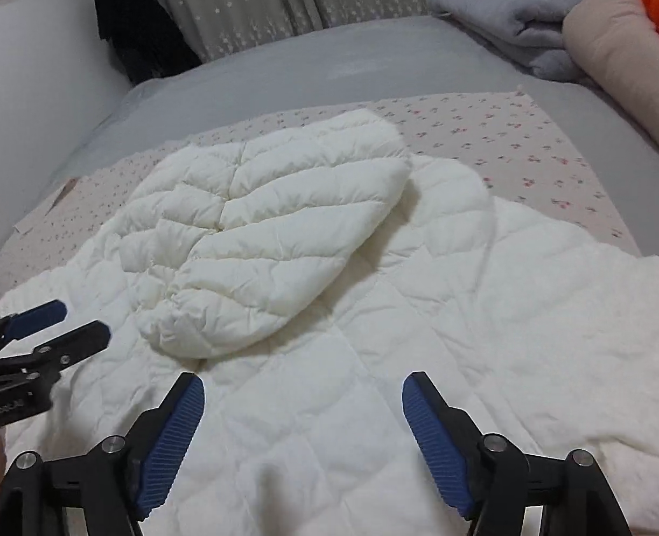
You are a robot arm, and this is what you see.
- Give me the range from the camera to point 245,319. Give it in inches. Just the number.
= 7.7
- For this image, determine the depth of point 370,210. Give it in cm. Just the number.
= 22.0
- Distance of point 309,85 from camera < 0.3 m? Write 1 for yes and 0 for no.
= 0
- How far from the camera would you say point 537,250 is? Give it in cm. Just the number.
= 22.6
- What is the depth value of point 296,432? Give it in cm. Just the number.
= 17.1
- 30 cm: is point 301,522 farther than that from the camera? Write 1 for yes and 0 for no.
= 0
